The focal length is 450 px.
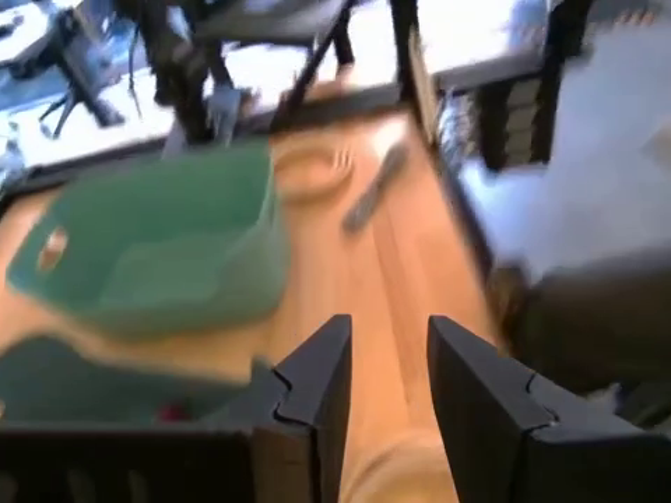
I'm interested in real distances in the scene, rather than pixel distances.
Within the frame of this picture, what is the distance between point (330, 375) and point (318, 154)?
25.91 inches

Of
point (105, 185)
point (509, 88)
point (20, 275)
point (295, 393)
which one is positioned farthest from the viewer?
point (509, 88)

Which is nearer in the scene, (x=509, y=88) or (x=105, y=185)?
(x=105, y=185)

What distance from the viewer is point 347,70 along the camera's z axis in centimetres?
86.1

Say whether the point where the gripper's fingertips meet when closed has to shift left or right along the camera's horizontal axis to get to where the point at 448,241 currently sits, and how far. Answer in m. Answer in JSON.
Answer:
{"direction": "right", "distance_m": 0.122}

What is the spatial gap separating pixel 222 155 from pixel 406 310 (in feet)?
0.92

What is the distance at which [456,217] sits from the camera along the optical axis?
55.9 cm

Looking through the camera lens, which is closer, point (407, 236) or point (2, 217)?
point (407, 236)

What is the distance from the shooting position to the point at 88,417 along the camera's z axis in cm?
44.8

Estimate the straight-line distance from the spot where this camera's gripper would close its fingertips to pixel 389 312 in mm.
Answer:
378

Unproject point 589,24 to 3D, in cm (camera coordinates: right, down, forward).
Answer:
(37.6, -33.6, 65.9)

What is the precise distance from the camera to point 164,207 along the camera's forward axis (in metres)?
0.58

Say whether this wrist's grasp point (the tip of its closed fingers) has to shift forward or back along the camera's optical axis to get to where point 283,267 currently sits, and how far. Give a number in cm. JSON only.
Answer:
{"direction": "forward", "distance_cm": 38.1}

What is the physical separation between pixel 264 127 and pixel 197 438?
2.493 feet

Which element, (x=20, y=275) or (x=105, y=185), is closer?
(x=20, y=275)

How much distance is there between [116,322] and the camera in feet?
1.59

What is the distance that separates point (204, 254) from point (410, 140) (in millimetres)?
351

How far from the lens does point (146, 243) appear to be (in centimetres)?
61.6

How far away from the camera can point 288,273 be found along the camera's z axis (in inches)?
21.38

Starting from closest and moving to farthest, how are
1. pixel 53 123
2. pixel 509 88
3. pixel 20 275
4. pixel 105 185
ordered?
pixel 20 275, pixel 105 185, pixel 509 88, pixel 53 123

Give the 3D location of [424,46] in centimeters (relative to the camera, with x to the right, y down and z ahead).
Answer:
(13.1, -30.2, 66.5)

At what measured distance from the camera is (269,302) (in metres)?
0.48

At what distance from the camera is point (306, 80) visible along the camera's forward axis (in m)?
0.69

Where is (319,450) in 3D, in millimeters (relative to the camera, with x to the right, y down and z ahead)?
(-2, 28, 62)

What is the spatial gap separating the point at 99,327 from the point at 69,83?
2.22 m

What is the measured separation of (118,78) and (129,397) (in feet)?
9.14

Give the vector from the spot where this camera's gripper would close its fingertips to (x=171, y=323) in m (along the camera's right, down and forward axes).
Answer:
(-0.188, 0.057, 0.378)
